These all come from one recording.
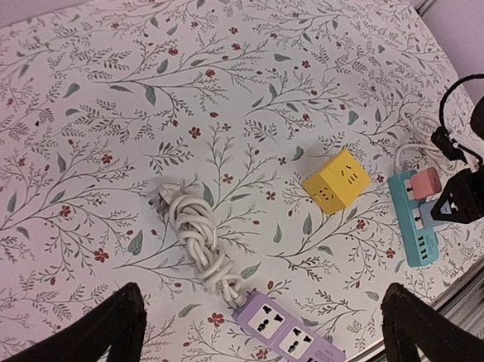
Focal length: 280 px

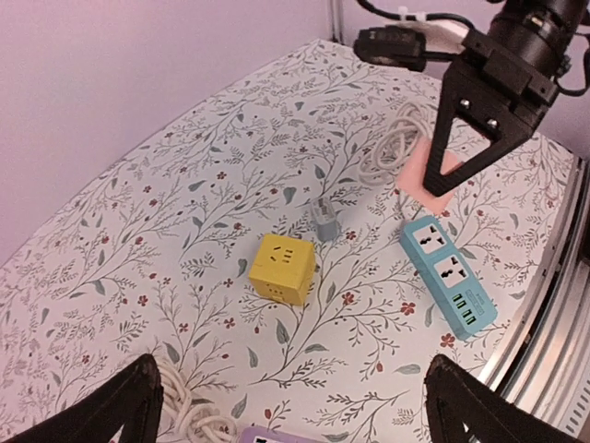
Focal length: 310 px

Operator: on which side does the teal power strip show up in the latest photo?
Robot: Right.
